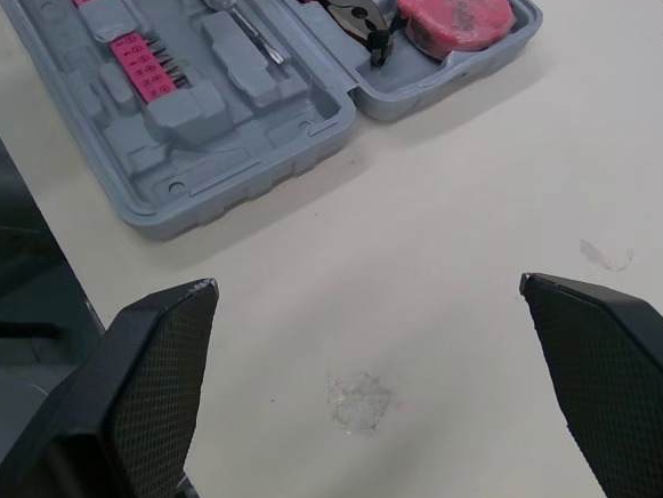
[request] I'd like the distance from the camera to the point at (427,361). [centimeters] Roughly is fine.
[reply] 19 centimeters
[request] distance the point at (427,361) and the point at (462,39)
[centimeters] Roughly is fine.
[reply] 17 centimeters
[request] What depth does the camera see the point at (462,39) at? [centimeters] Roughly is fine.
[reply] 23 centimeters
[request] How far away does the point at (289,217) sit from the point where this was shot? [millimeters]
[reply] 213 millimeters
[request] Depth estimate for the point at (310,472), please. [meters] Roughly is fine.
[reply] 0.17 meters
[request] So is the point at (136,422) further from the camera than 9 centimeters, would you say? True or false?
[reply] false
